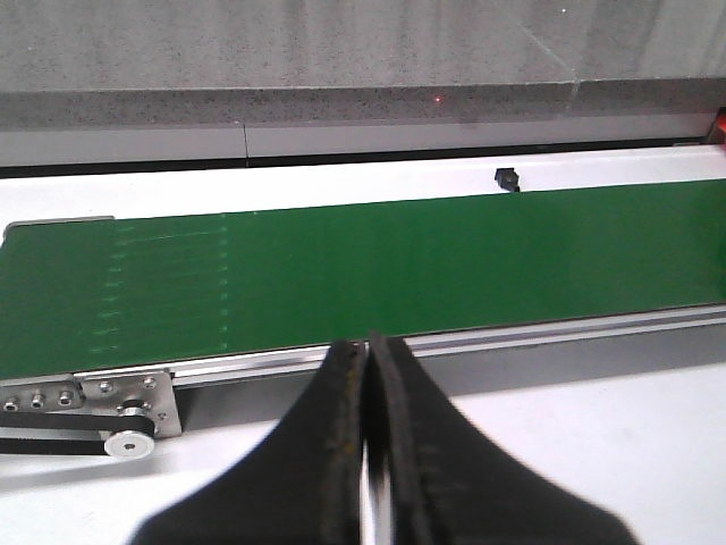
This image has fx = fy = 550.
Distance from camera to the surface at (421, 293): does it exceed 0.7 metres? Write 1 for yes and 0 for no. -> 0
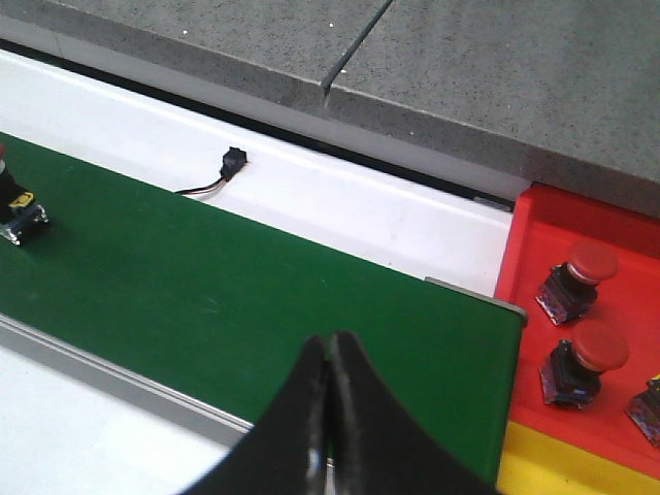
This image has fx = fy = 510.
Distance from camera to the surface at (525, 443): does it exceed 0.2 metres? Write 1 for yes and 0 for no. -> 1
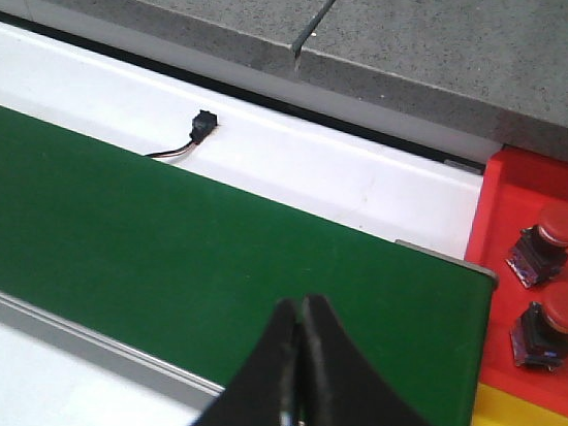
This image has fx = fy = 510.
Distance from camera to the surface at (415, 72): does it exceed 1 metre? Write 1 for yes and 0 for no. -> 0
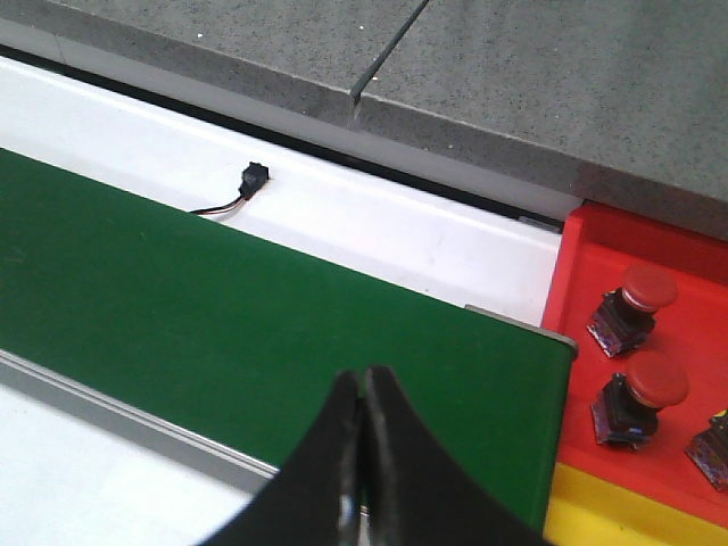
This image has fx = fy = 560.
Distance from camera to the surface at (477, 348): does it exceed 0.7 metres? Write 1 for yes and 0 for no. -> 0
